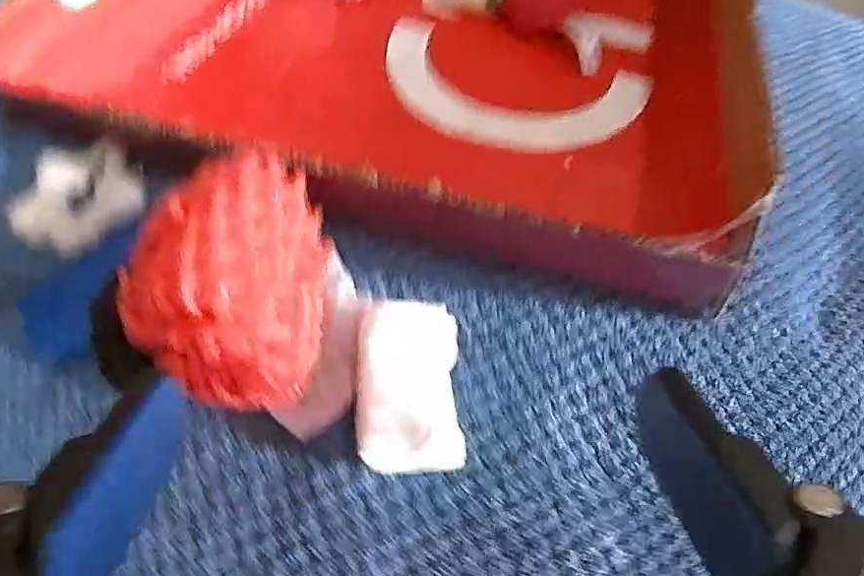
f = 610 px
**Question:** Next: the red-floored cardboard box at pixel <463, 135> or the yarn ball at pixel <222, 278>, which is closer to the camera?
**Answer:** The yarn ball is closer to the camera.

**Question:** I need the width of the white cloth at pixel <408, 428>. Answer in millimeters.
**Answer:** Approximately 27 millimeters.

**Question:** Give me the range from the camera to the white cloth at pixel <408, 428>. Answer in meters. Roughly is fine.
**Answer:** Looks like 0.16 meters.

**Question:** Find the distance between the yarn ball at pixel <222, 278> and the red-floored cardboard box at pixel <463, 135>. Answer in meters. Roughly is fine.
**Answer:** About 0.14 meters, straight-line.

